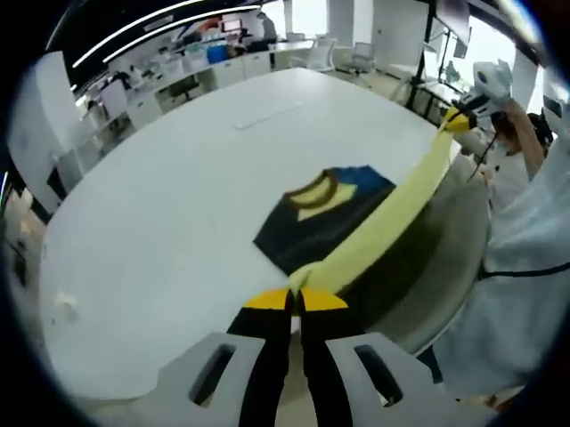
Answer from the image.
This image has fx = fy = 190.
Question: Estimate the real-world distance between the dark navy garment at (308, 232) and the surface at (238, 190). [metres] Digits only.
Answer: 0.196

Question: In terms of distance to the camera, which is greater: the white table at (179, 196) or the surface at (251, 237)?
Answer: white table at (179, 196)

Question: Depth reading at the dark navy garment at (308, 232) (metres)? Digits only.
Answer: 0.360

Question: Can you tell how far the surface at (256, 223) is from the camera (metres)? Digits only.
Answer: 0.380

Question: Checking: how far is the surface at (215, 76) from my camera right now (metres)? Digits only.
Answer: 1.763

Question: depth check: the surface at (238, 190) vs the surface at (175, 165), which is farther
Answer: surface at (175, 165)

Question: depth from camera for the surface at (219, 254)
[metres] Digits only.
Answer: 0.344

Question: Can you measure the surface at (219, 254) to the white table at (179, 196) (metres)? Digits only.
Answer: 0.219

